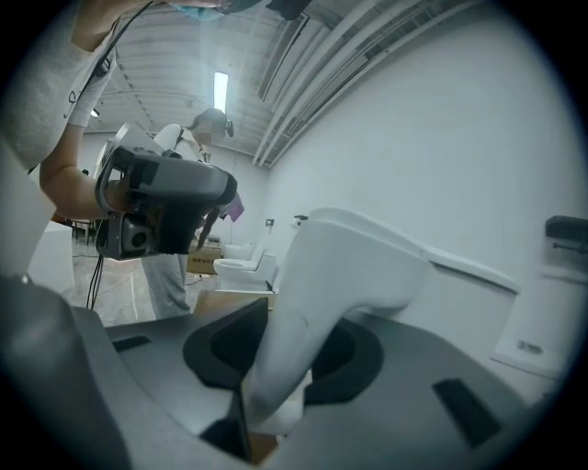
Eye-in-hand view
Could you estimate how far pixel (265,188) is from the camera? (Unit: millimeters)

3269mm

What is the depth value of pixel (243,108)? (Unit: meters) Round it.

1.78m

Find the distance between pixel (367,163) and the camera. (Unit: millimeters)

826mm

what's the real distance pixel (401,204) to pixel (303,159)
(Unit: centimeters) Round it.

148cm

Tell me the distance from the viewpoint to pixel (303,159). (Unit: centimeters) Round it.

174cm

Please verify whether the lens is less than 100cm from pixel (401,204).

Yep

